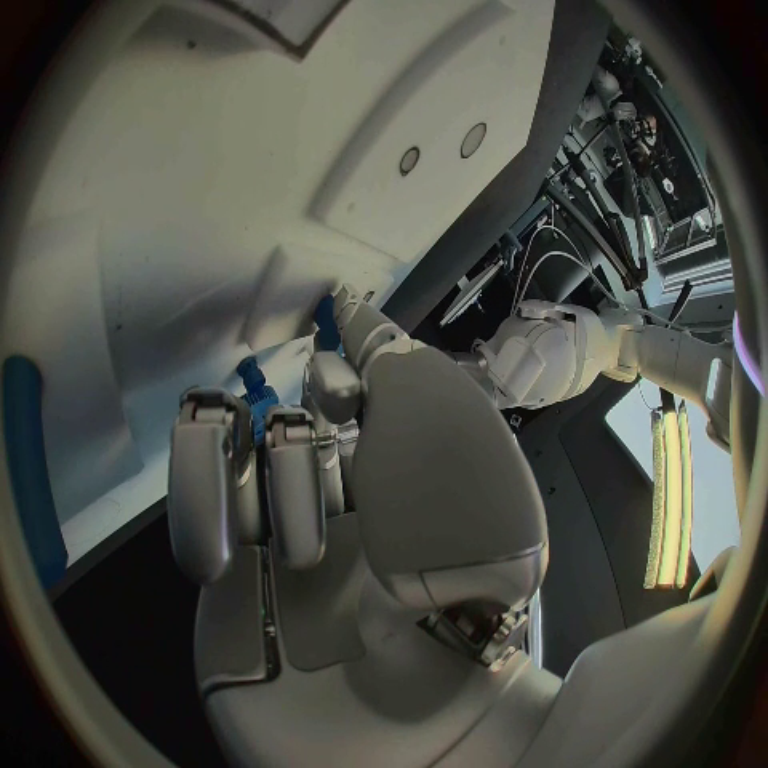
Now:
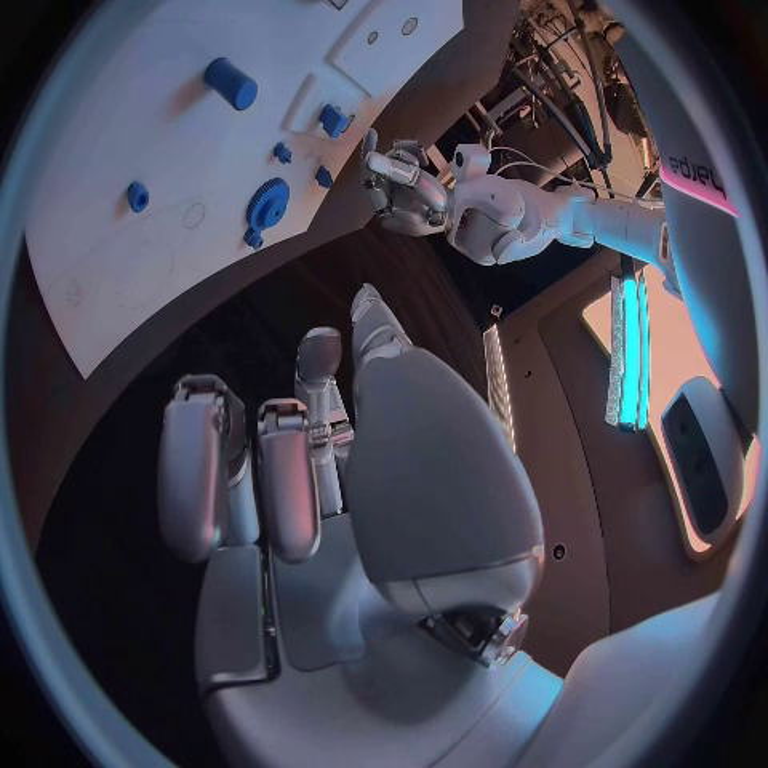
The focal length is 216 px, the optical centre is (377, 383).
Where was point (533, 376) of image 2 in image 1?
[557, 494]
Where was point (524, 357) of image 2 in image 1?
[546, 472]
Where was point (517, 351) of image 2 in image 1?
[539, 465]
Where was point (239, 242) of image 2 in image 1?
hidden
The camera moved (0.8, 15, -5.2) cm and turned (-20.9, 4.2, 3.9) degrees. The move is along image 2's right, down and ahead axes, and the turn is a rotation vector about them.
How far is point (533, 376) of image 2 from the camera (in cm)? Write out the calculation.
In image 1: (557, 494)
Lens distortion: too large to triangulate
Depth ≈ 181.3 cm
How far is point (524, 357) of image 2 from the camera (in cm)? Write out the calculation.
In image 1: (546, 472)
Lens distortion: too large to triangulate
Depth ≈ 203.1 cm
